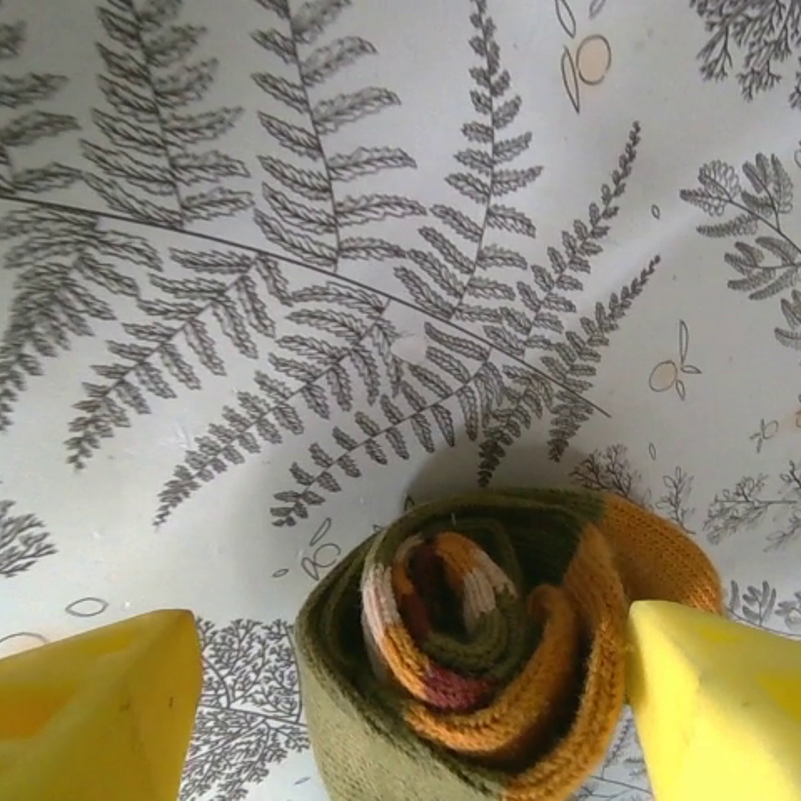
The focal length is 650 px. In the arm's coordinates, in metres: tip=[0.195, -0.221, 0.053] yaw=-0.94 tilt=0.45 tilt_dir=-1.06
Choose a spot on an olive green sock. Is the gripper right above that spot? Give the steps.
Olive green sock: at (504, 668)
Where the gripper would land: (385, 593)
Offset right in the image ≈ 0.014 m
Offset up in the image ≈ -0.009 m
Image right, in the arm's axes = (cos(yaw), sin(yaw)) = (cos(-0.94), sin(-0.94)) = (0.590, -0.808)
Image up, in the arm's axes = (-sin(yaw), cos(yaw)) = (0.808, 0.590)
Move = offset right * image right + offset up * image up = 0.014 * (0.590, -0.808) + (-0.009) * (0.808, 0.590) = (0.001, -0.017) m
New position = tip + move = (0.195, -0.221) + (0.001, -0.017) = (0.196, -0.238) m
Length of the move = sqrt(0.001^2 + (-0.017)^2) = 0.017 m
Lined up (within 0.02 m)? 0.017 < 0.02, so yes
